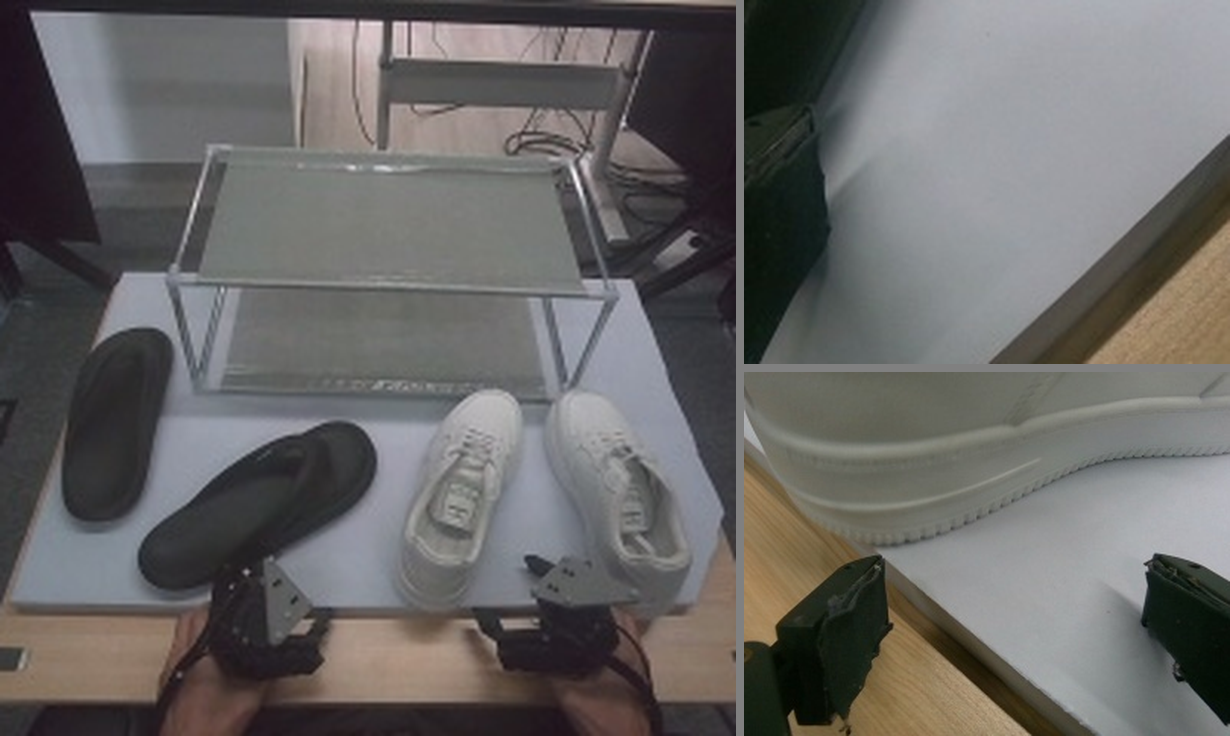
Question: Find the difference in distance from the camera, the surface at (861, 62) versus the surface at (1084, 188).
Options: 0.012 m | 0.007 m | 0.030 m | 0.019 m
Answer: 0.030 m

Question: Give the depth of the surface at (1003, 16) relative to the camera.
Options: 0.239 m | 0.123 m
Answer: 0.123 m

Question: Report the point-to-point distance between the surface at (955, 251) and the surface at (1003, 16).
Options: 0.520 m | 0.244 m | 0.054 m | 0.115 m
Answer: 0.054 m

